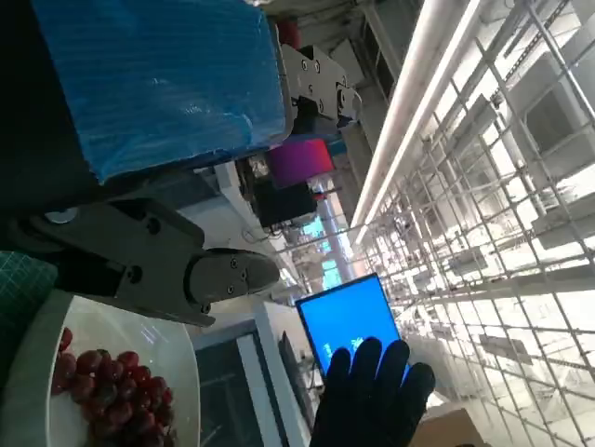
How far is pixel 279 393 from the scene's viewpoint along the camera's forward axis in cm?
129.5

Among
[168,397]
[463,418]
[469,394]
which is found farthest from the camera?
[469,394]

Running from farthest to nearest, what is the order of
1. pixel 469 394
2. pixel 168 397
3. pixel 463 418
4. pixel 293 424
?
pixel 469 394
pixel 463 418
pixel 293 424
pixel 168 397

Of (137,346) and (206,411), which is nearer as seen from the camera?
(137,346)

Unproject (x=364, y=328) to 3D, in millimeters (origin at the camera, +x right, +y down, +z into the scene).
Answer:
(270, 401, 1430)

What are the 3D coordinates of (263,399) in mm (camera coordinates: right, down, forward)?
(-118, 628, 1312)

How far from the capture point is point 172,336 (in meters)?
0.443

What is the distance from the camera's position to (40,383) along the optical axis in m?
0.212

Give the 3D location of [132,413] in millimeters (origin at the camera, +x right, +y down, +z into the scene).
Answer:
(-137, 156, 302)

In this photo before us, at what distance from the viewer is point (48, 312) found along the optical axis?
0.268 metres

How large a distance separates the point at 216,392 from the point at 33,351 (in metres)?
1.409

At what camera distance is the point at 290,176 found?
203.7 cm

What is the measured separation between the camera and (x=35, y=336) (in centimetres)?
24.6

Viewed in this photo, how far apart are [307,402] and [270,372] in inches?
11.39

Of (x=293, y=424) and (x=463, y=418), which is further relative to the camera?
(x=463, y=418)

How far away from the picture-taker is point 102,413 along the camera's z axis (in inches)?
11.31

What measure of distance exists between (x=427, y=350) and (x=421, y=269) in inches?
49.35

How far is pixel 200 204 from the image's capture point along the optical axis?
72.76 inches

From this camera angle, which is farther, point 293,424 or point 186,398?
point 293,424

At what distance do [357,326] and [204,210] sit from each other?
3.105 feet

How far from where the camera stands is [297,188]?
2133 mm

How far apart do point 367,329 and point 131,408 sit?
1.230m

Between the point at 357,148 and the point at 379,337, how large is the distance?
4.565 meters
